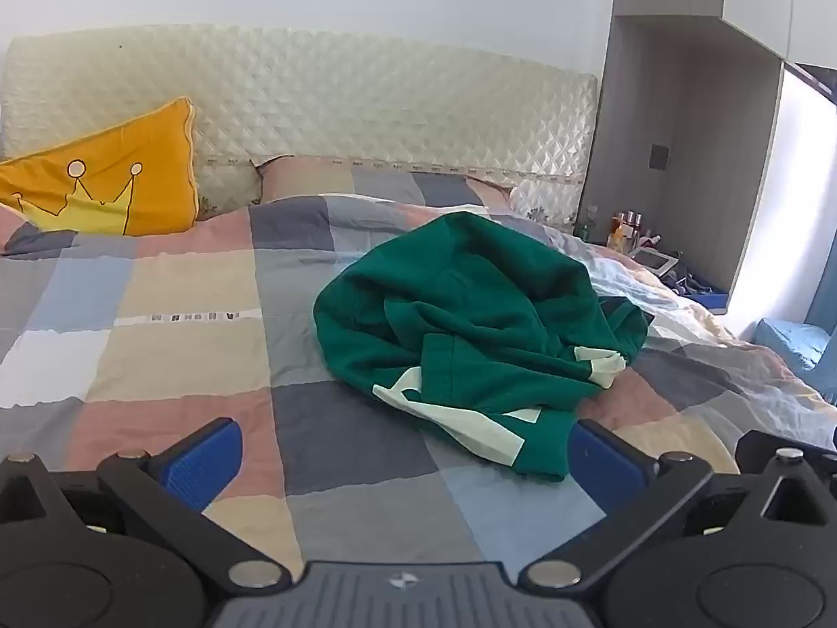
**Judging by the image, how wide do you think the crumpled green garment is?
(a) 14.5 inches
(b) 22.7 inches**
(a)

**How far is the crumpled green garment seen at (475, 321) away from the quilted headboard seen at (299, 91)?
(a) 218.3 inches
(b) 37.1 inches
(c) 67.0 inches
(d) 121.0 inches**
(b)

**What's the distance between the yellow crown pillow seen at (103, 179) and the checked quilt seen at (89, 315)?
(a) 33.0 inches
(b) 8.1 inches
(c) 20.6 inches
(d) 12.9 inches**
(c)

**Which is nearest the camera out of the quilted headboard and the crumpled green garment?
(a) the quilted headboard
(b) the crumpled green garment**
(b)

**Farther one, the checked quilt or the yellow crown pillow?
(a) the yellow crown pillow
(b) the checked quilt**
(a)

